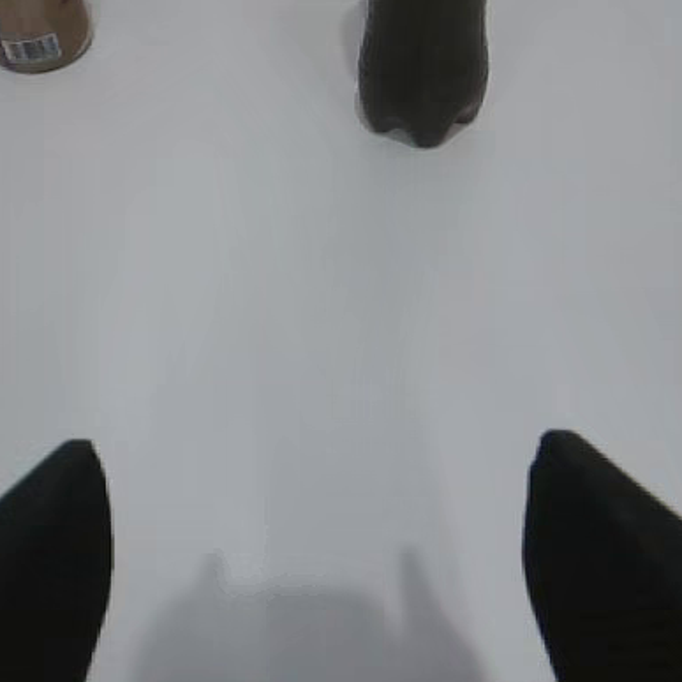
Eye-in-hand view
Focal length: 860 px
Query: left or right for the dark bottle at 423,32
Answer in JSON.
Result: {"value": "right"}
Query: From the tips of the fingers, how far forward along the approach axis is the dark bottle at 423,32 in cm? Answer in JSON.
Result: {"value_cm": 26.4}
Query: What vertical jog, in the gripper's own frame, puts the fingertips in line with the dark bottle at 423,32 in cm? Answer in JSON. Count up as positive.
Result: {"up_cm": 3.6}
